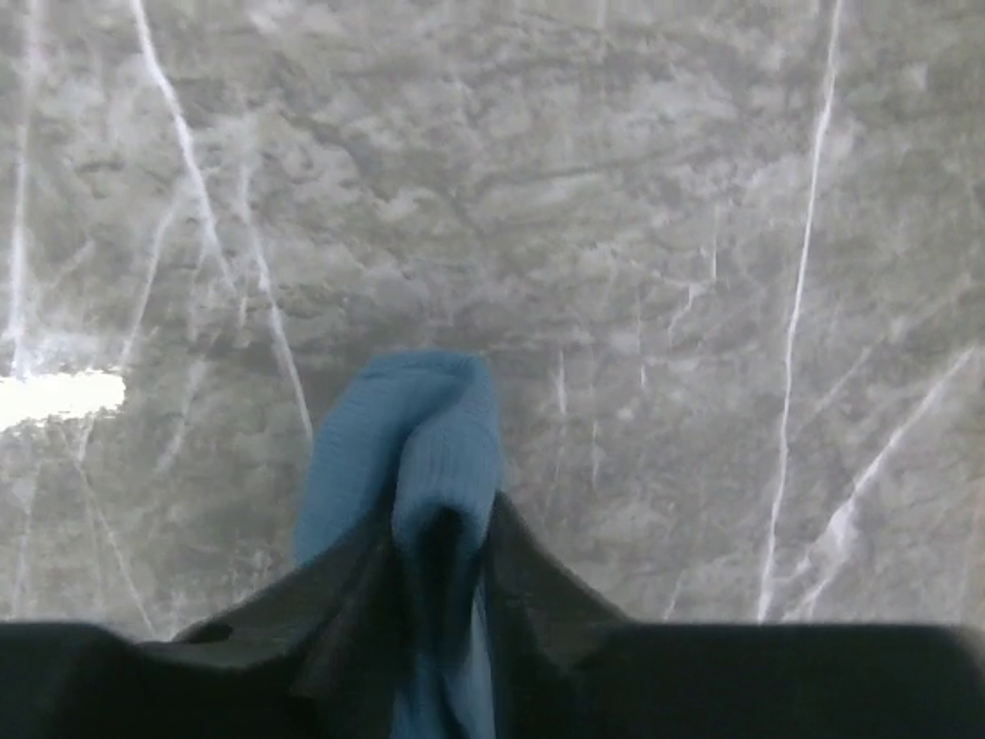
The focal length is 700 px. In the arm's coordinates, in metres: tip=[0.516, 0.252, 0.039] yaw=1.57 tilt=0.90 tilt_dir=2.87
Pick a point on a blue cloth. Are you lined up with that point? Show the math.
Blue cloth: at (413, 424)
Spot straight below the gripper: (444, 508)
Error right in the image ≈ -0.005 m
Error up in the image ≈ 0.017 m
Image right, in the arm's axes = (cos(yaw), sin(yaw)) = (cos(1.57), sin(1.57)) = (0.001, 1.000)
Image up, in the arm's axes = (-sin(yaw), cos(yaw)) = (-1.000, 0.001)
Move = error right × image right + error up × image up = -0.005 × (0.001, 1.000) + 0.017 × (-1.000, 0.001) = (-0.017, -0.005) m
New position = tip + move = (0.516, 0.252) + (-0.017, -0.005) = (0.499, 0.247) m
Distance to move = √((-0.017)² + (-0.005)²) = 0.018 m
Lined up (within 0.02 m)? 0.018 < 0.02, so yes
